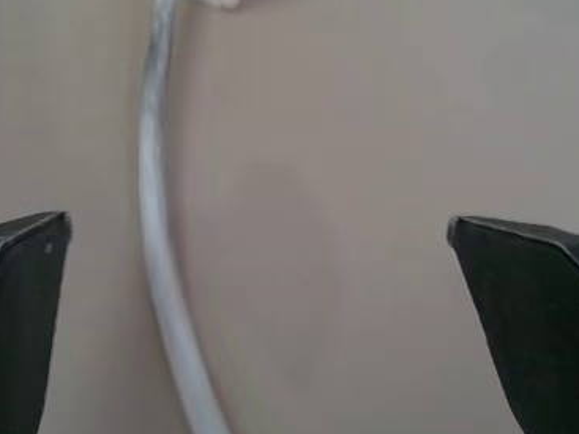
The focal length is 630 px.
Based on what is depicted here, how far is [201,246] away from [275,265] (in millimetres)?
19

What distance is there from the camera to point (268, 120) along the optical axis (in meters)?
0.17

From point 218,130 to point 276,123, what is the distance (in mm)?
17

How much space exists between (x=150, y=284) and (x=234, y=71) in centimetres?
7.0

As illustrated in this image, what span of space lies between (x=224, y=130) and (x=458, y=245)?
0.275 ft

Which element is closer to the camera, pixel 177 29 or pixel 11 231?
pixel 11 231

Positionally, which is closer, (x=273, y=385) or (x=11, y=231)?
(x=11, y=231)

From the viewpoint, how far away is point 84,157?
16.2cm

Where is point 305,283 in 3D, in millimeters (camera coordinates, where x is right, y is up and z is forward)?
(4, -16, 158)

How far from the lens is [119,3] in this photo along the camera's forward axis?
0.19 metres

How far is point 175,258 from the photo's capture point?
0.15 meters

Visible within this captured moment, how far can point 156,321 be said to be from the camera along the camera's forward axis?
145 mm

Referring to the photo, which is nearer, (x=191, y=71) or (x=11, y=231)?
(x=11, y=231)

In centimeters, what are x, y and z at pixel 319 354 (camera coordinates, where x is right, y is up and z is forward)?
(0.7, -3.2, 15.1)

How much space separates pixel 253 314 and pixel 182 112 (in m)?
0.06

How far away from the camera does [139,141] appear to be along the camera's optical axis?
15.9 cm

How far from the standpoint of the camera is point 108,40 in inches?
7.09

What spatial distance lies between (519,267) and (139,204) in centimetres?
9.4

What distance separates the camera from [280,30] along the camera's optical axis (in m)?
0.19

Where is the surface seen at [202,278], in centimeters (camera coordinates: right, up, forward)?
(-2.1, -1.5, 15.3)

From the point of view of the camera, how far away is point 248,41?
0.607ft
